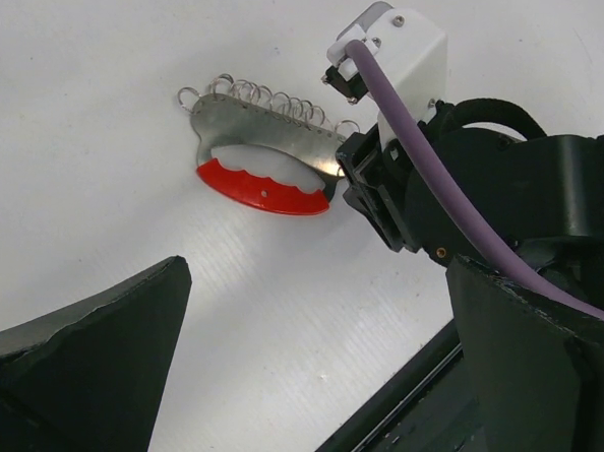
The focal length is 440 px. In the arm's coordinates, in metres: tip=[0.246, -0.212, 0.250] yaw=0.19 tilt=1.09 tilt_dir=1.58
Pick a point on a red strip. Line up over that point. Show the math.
Red strip: pixel (257, 192)
Going straight down, the gripper lands at: (232, 282)
Gap right in the image ≈ 0.017 m
Gap up in the image ≈ 0.076 m
Image right, in the arm's axes = (cos(yaw), sin(yaw)) = (cos(0.19), sin(0.19)) = (0.982, 0.189)
Image up, in the arm's axes = (-sin(yaw), cos(yaw)) = (-0.189, 0.982)
Move = gap right × image right + gap up × image up = 0.017 × (0.982, 0.189) + 0.076 × (-0.189, 0.982) = (0.002, 0.078) m
New position = tip + move = (0.246, -0.212) + (0.002, 0.078) = (0.248, -0.134) m
Distance to move = √(0.002² + 0.078²) = 0.078 m
Lined up to begin with (within 0.02 m)? 0.078 ≥ 0.02, so no
